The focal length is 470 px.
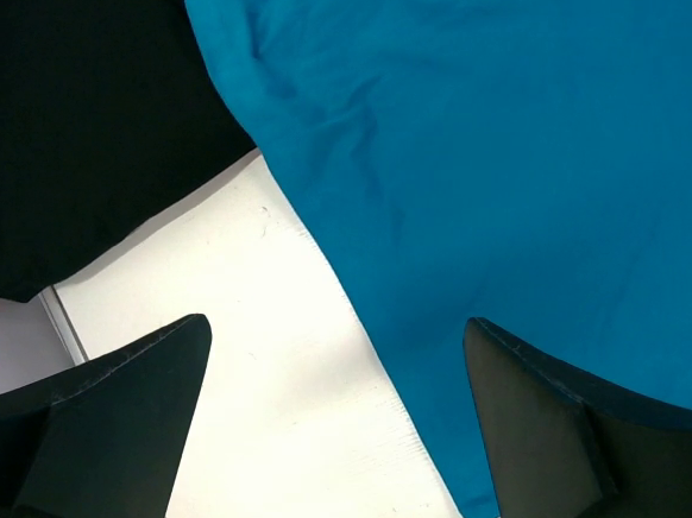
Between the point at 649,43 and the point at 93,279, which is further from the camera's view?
the point at 93,279

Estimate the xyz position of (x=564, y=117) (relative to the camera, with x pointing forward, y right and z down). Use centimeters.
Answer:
(31.0, 14.6, -9.5)

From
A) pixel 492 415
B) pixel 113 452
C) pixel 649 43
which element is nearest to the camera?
pixel 113 452

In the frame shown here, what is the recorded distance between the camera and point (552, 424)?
8.3 cm

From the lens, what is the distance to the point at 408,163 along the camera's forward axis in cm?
33.1

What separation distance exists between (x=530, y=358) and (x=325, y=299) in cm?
25.1

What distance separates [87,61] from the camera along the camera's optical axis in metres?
0.32

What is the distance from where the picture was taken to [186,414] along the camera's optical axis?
0.13 m

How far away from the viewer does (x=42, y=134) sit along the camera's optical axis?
1.083ft

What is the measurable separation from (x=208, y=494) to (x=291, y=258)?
0.20m

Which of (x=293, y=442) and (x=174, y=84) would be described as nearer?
(x=174, y=84)

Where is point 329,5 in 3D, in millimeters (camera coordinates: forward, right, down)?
(334, -11, -181)

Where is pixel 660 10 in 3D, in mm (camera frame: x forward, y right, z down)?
(298, 202, -160)

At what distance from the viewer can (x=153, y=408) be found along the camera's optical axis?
11.0 centimetres

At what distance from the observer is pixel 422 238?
329 millimetres

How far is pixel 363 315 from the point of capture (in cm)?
33.9

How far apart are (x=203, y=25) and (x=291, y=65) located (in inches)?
2.46

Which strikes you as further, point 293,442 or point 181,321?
point 293,442

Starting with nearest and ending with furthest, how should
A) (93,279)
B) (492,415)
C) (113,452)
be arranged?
(113,452) → (492,415) → (93,279)

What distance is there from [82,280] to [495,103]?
0.35 m

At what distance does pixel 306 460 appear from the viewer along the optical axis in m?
0.35

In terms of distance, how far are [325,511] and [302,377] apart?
0.10m

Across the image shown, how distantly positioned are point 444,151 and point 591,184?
100 mm
